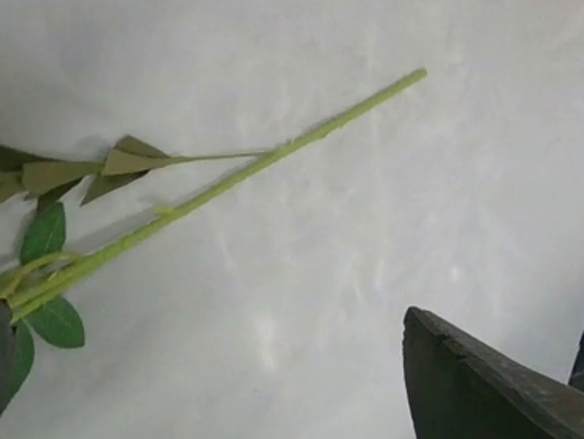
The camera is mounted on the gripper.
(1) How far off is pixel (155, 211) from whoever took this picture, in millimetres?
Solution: roughly 321 millimetres
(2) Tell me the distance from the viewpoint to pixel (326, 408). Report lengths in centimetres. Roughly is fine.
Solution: roughly 40 centimetres
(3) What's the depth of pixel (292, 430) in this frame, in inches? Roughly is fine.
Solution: roughly 15 inches
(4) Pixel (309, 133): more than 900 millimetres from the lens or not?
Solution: no
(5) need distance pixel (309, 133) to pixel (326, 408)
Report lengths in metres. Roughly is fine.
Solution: roughly 0.16 metres
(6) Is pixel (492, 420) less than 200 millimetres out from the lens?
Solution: yes
